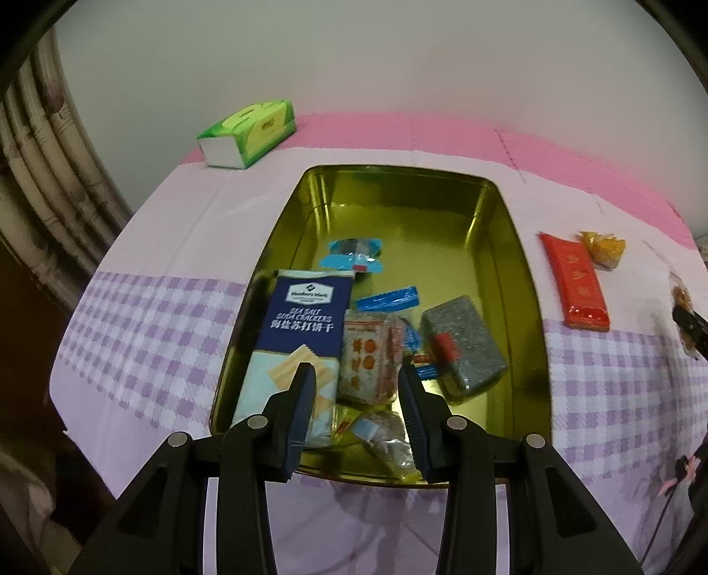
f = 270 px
**Question:** Looking at this photo, is the point at x=431, y=432 or the point at x=432, y=346 farther from where the picture was taken?
**Answer:** The point at x=432, y=346 sits farther back.

**Question:** In this picture, how far from the camera is the point at x=385, y=132 in inches? No need to be exact.
**Answer:** The point at x=385, y=132 sits about 14in away.

**Question:** Determine whether the point at x=366, y=300 is positioned at a distance of less than 10in from the camera. (yes/no)
**Answer:** Yes

**Question:** How far away from the viewer does the point at x=546, y=103 sit in inches? No need to be exact.
**Answer:** Estimated at 12in.

**Question:** Give me the range from the camera to the point at x=167, y=389. Measure in inches. No need to be exact.
**Answer:** Maybe 7in.

**Question:** Looking at this photo, what's the depth of the point at x=487, y=93 in inches? No need to be exact.
**Answer:** 13in.

